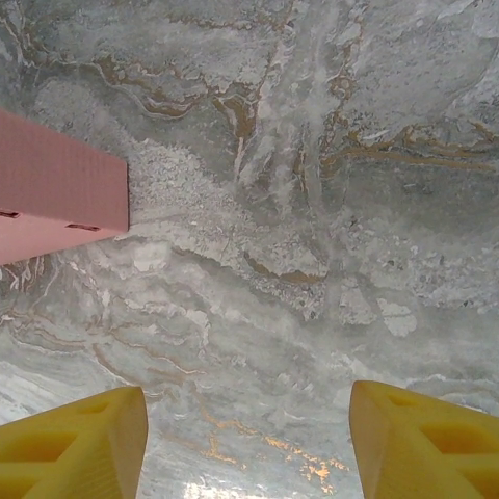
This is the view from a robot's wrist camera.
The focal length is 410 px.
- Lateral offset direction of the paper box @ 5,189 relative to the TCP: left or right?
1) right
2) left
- 2)
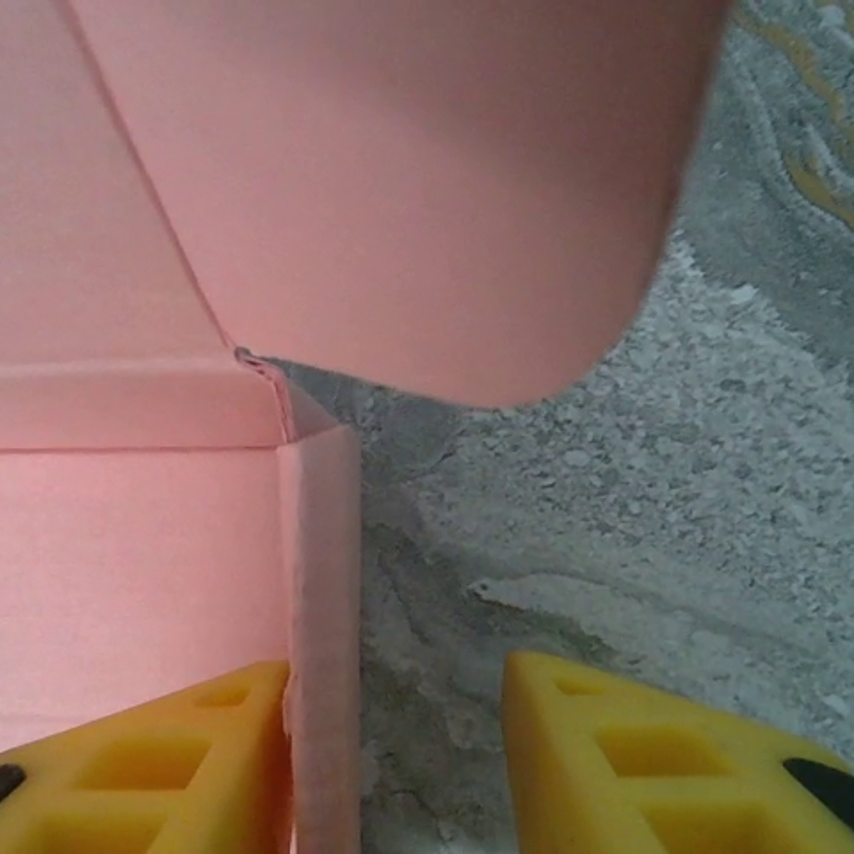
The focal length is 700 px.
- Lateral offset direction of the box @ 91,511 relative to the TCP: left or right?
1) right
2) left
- 2)
